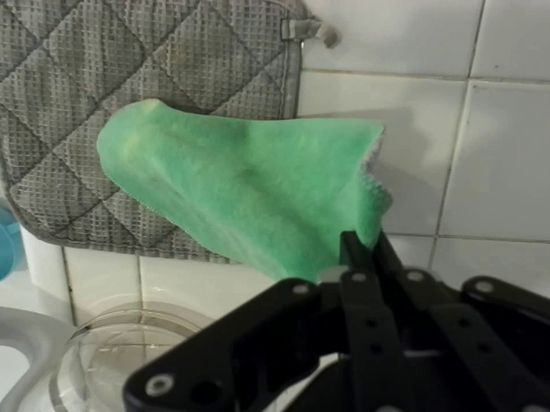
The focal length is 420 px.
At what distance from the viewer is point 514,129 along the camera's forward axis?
0.279 metres

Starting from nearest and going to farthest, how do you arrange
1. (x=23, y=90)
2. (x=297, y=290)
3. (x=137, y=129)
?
(x=297, y=290), (x=137, y=129), (x=23, y=90)

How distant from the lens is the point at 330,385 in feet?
0.284

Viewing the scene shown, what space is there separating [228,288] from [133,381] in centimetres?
24.3

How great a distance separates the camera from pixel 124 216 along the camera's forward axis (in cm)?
29.9

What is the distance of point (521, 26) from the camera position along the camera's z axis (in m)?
0.256

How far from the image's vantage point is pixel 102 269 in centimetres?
32.6

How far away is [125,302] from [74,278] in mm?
42

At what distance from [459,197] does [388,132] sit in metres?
0.072

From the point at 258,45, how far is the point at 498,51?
151 millimetres

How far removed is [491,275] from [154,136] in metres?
0.265

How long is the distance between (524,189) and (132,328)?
1.041 feet

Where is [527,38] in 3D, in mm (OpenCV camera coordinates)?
(159, -105, 258)

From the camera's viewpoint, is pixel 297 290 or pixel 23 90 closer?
pixel 297 290

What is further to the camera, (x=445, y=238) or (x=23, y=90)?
(x=445, y=238)

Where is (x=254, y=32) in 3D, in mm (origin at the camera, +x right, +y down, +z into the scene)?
(-12, -105, 254)

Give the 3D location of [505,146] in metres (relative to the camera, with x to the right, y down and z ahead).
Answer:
(0.158, -0.041, 0.283)

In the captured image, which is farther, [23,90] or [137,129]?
[23,90]

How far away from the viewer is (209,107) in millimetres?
273

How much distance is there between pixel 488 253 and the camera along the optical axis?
31.2 cm

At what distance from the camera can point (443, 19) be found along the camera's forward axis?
0.843 ft

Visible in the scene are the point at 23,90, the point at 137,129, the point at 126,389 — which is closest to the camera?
the point at 126,389

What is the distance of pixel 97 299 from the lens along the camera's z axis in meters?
0.335
